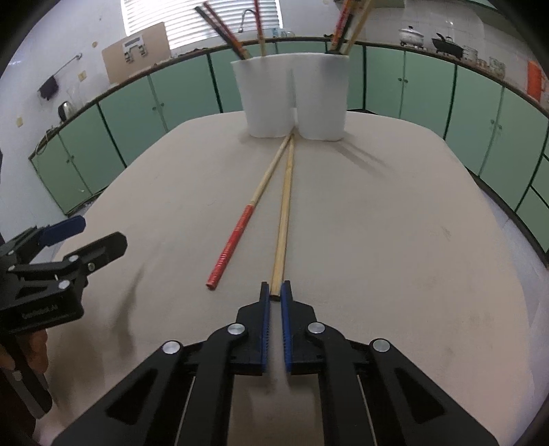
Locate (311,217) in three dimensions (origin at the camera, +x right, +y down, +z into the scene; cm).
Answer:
(3.0, -1.3, 16.8)

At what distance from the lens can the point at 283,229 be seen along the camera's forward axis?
0.159 m

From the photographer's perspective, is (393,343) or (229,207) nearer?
(393,343)

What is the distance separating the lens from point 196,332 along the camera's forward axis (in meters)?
0.114

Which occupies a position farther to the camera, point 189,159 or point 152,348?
point 189,159

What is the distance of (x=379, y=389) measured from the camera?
4.8 centimetres

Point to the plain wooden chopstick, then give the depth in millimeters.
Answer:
(284,213), 171 millimeters

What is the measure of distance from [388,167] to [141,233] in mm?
275

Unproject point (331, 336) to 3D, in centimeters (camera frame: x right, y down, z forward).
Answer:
(2.2, 4.0, 7.4)

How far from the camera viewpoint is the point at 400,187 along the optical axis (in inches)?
7.11

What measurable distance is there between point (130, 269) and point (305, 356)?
0.541 ft

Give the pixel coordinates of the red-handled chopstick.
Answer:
[240,230]

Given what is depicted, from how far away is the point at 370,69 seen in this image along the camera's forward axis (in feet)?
4.348

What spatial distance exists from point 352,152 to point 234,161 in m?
0.148

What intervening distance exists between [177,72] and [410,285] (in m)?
1.627

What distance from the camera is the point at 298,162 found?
228 mm

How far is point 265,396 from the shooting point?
0.086 meters

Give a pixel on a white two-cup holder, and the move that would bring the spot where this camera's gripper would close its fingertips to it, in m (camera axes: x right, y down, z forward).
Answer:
(291, 96), offset (0.021, -0.215, 0.103)

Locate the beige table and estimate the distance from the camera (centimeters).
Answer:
[395,223], 15.2 centimeters

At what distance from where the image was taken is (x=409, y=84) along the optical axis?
106.1 centimetres

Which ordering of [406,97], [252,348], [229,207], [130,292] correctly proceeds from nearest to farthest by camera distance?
[252,348] → [130,292] → [229,207] → [406,97]
